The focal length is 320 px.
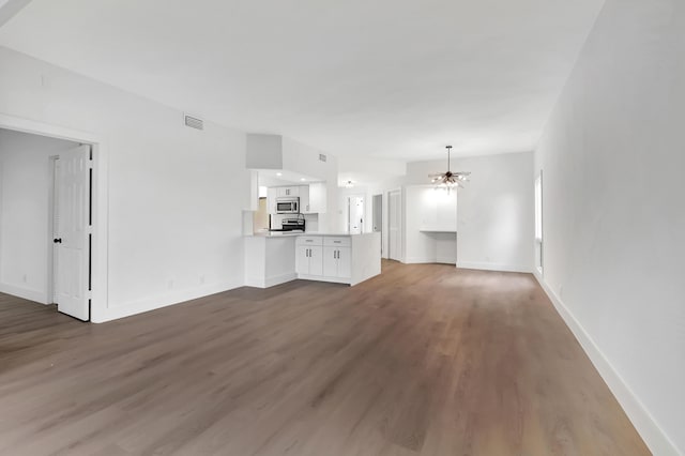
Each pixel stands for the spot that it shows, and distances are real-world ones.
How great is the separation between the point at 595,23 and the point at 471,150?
4819 mm

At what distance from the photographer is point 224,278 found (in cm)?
548

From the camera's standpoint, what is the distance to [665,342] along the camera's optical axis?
158cm

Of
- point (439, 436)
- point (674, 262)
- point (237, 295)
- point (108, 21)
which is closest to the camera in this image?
point (674, 262)

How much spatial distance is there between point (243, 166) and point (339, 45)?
341 cm

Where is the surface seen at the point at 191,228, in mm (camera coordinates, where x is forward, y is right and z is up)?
(4852, -2320, -8)

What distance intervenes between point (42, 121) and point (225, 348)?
9.86 feet

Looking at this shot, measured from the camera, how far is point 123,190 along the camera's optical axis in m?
4.01

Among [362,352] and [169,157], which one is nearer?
[362,352]

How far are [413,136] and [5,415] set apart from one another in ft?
20.1

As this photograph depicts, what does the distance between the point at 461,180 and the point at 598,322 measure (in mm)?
5946

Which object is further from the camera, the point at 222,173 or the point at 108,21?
the point at 222,173

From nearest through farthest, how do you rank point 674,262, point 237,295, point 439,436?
point 674,262, point 439,436, point 237,295

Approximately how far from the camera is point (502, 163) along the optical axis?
7742 millimetres

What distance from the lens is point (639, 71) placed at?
6.06 ft

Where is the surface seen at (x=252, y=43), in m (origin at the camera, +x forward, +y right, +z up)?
(2.93, -0.84, 1.71)

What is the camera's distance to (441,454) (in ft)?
5.39

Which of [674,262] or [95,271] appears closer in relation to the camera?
[674,262]

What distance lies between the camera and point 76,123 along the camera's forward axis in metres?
3.56

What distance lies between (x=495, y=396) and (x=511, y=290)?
3.90m

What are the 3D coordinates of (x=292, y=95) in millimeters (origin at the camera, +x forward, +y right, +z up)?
(4156, -653, 1735)

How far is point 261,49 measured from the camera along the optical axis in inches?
120

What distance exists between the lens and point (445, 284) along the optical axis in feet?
20.5
